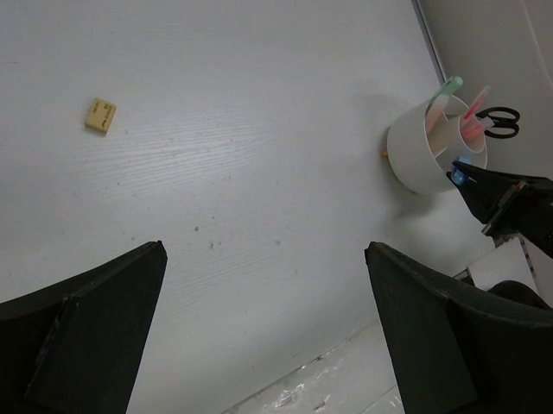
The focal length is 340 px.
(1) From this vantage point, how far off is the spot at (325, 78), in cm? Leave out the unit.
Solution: 53.9
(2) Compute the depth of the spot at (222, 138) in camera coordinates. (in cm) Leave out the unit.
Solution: 43.5
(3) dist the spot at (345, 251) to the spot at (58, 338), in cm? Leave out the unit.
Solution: 44.2
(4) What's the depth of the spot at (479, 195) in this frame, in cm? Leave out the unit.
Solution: 43.4
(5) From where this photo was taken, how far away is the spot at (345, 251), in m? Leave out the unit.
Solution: 0.494
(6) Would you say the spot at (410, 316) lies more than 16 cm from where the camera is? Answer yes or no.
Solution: No.
